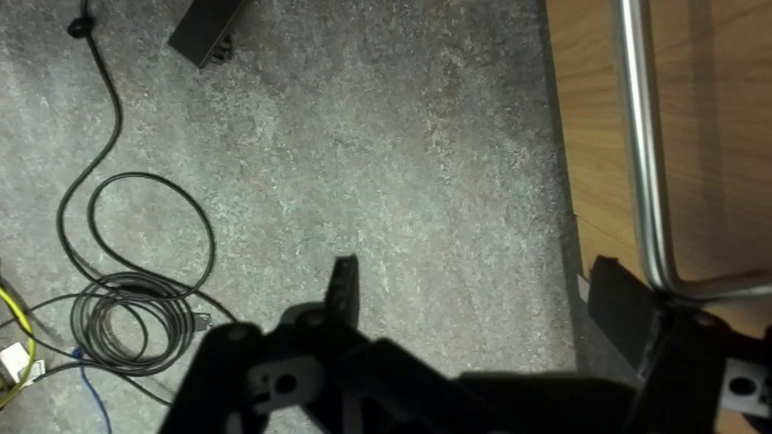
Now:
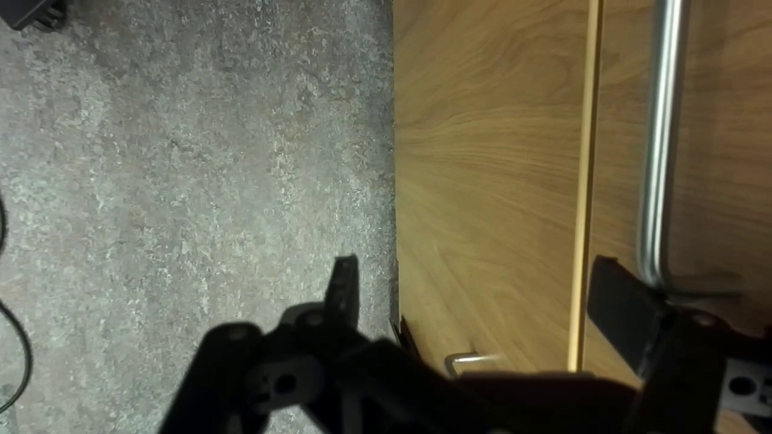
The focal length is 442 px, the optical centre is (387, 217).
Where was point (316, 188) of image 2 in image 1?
[473, 158]
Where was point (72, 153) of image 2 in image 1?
[255, 168]
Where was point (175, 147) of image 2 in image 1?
[339, 144]
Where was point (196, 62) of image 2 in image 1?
[346, 61]
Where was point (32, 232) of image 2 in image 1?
[234, 242]
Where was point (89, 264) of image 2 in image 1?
[283, 262]
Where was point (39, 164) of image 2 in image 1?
[231, 182]
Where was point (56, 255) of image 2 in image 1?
[256, 258]
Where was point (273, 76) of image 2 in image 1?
[417, 57]
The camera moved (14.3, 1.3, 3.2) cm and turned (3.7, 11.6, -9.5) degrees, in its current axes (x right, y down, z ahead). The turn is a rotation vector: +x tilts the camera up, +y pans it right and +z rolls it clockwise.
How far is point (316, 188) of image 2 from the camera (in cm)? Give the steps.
In image 1: (473, 158)
Lens distortion: small
With the camera's turn undone = (473, 158) rotated by (-3.7, -11.6, 9.5) degrees = (389, 195)
Disparity in x = 389 − 316 = 73 px
Pixels from centre = 389 − 387 = 2 px
Depth = (focal length × move right − pixels from centre × move ahead) ÷ disparity = (442 × 14.3 − 2 × 3.2) ÷ 73 = (6320.6 − 6.4) ÷ 73 = 6314.2 ÷ 73 = 86.5 cm
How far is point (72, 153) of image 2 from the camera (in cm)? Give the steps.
In image 1: (255, 168)
Lens distortion: small
With the camera's turn undone = (255, 168) rotated by (-3.7, -11.6, 9.5) degrees = (160, 163)
Disparity in x = 160 − 72 = 88 px
Pixels from centre = 160 − 387 = -227 px
Depth = (focal length × move right − pixels from centre × move ahead) ÷ disparity = (442 × 14.3 − (-227) × 3.2) ÷ 88 = (6320.6 − (-726.4)) ÷ 88 = 7047 ÷ 88 = 80.1 cm
